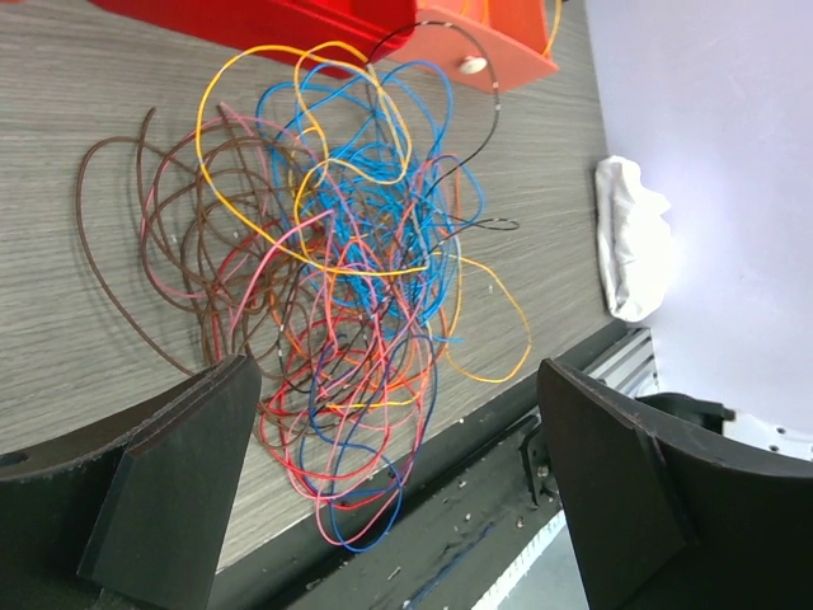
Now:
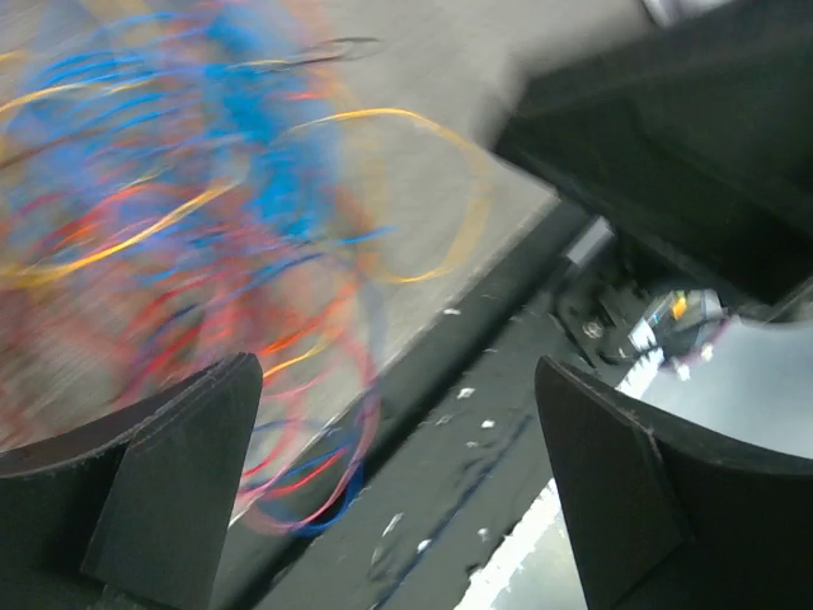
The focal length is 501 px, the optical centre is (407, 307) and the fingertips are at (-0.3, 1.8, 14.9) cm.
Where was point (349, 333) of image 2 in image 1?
[421, 401]
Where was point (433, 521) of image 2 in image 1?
[417, 585]
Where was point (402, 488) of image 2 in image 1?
[407, 545]
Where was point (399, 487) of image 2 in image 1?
[406, 543]
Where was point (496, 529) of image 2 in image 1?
[454, 608]
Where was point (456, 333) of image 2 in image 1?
[459, 440]
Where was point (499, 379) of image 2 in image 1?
[482, 484]
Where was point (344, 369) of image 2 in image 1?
[410, 426]
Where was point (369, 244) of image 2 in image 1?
[448, 346]
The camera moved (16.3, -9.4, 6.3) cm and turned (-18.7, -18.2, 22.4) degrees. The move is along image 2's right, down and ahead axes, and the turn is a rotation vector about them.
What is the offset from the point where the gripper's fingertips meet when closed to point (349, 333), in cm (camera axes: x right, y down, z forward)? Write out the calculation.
Match in image 1: (421, 401)
Lens distortion: small
Corrected for the turn = (421, 401) rotated by (18.7, 18.2, -22.4) degrees = (589, 193)
Disparity in x = 589 - 349 = 240 px
Pixels from centre = 589 - 407 = 182 px
Depth = (focal length · move right - pixels from centre · move ahead) / disparity = (501 · 16.3 - 182 · 6.3) / 240 = (8166.3 - 1146.6) / 240 = 7019.7 / 240 = 29.2 cm
Right of the camera = (x - centre x) · depth / focal length = (349 - 407) · 29.2 / 501 = -3.4 cm
Down from the camera = (y - centre y) · depth / focal length = (333 - 307) · 29.2 / 501 = 1.5 cm
From the fingertips = (right, down, depth) - fingertips = (-3.4, 1.5, 29.2) - (-0.3, 1.8, 14.9) = (-3.1, -0.3, 14.3) cm
Would closing now pinch that exact spot? no
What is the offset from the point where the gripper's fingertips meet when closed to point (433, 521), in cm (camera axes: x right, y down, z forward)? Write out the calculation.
Match in image 1: (417, 585)
Lens distortion: small
Corrected for the turn = (417, 585) rotated by (18.7, 18.2, -22.4) degrees = (644, 361)
Disparity in x = 644 - 433 = 211 px
Pixels from centre = 644 - 407 = 237 px
Depth = (focal length · move right - pixels from centre · move ahead) / disparity = (501 · 16.3 - 237 · 6.3) / 211 = (8166.3 - 1493.1) / 211 = 6673.2 / 211 = 31.6 cm
Right of the camera = (x - centre x) · depth / focal length = (433 - 407) · 31.6 / 501 = 1.6 cm
Down from the camera = (y - centre y) · depth / focal length = (521 - 307) · 31.6 / 501 = 13.5 cm
From the fingertips = (right, down, depth) - fingertips = (1.6, 13.5, 31.6) - (-0.3, 1.8, 14.9) = (1.9, 11.7, 16.7) cm
Would closing now pinch that exact spot? no
